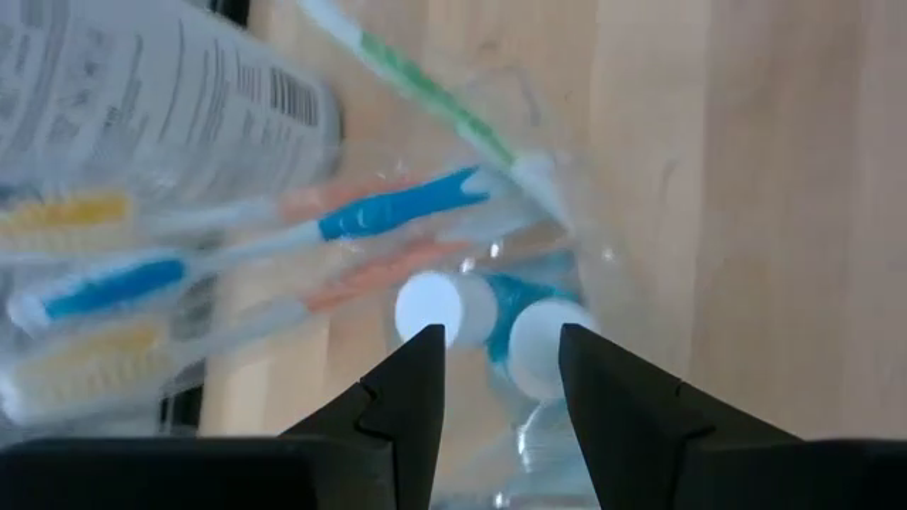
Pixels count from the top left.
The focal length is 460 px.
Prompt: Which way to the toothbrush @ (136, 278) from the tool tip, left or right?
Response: left

